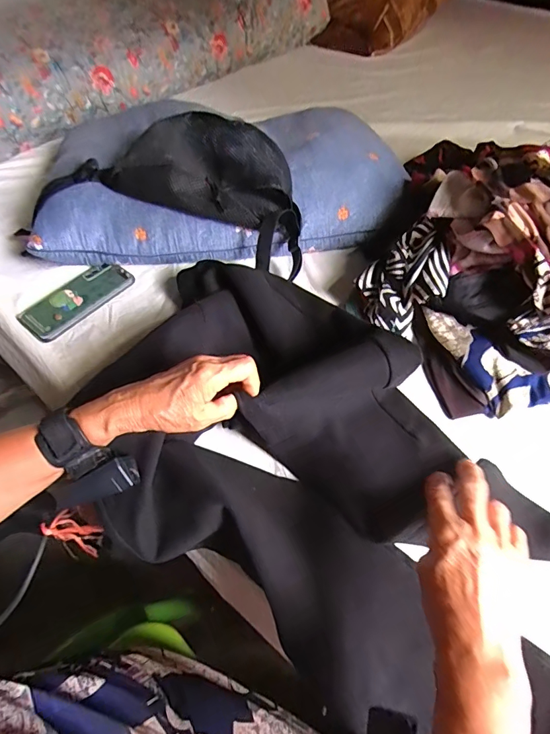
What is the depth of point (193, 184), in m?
0.587
